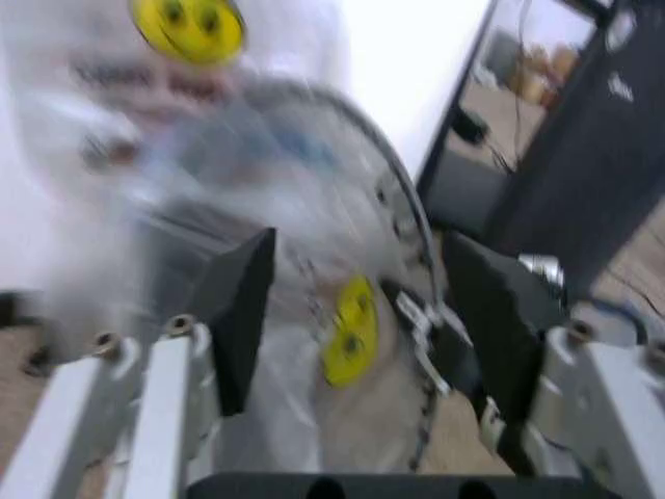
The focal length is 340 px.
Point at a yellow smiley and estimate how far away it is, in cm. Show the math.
Position in the image: (200, 31)
Edges: (140, 32), (242, 32)
Apparent span = 242 - 140 = 102 px
Real span ≈ 10.1 cm
Distance = focal length * real span / apparent span = 340 * 10.1 / 102 = 33.7 cm
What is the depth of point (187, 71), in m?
0.37
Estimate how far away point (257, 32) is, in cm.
37.7
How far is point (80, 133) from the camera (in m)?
0.35
